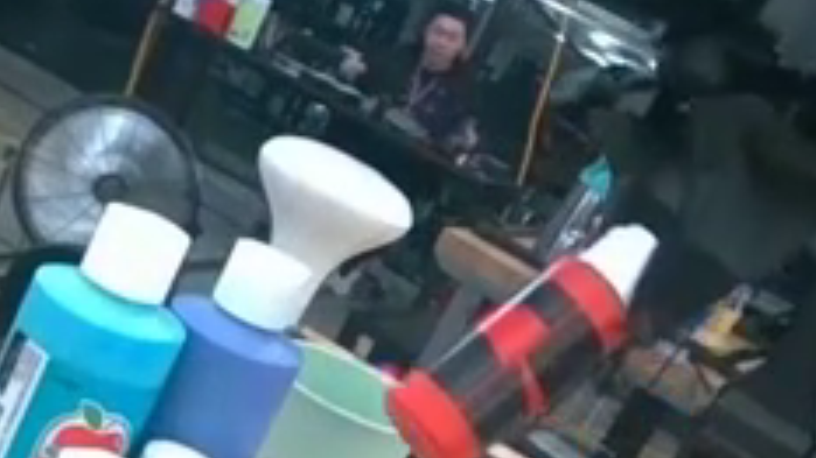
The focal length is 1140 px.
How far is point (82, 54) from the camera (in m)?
4.82
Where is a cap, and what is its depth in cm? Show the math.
Pixel: (138, 246)
Endpoints: (92, 235), (175, 272)
Size in the image = sqrt((175 - 92)^2 + (272 - 235)^2) = 91 px
Physical size: about 2.7 cm
Distance from the camera = focal length * physical size / size in the image = 1140 * 2.7 / 91 = 33.8 cm
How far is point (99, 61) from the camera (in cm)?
480.6
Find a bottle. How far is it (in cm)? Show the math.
Pixel: (92, 344)
Endpoints: (3, 353), (147, 417)
Size in the image = sqrt((147 - 3)^2 + (417 - 353)^2) = 158 px
Physical size: about 4.6 cm
Distance from the camera = focal length * physical size / size in the image = 1140 * 4.6 / 158 = 33.2 cm
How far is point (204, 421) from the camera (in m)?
0.37
